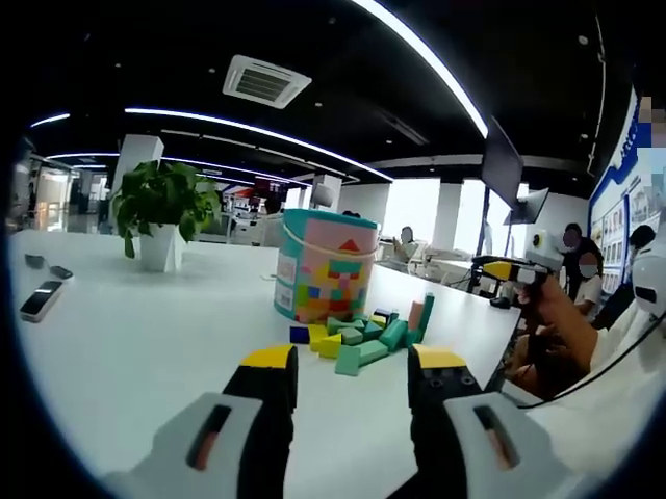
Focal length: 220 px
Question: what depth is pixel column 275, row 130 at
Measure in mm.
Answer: 3620 mm

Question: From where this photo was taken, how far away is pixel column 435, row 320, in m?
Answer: 0.488 m

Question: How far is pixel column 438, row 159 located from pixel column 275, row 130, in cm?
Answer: 348.0 cm

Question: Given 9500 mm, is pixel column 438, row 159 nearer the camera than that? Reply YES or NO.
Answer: YES

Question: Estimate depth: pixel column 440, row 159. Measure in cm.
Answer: 420.0 cm

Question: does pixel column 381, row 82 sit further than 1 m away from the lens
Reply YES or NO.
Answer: YES

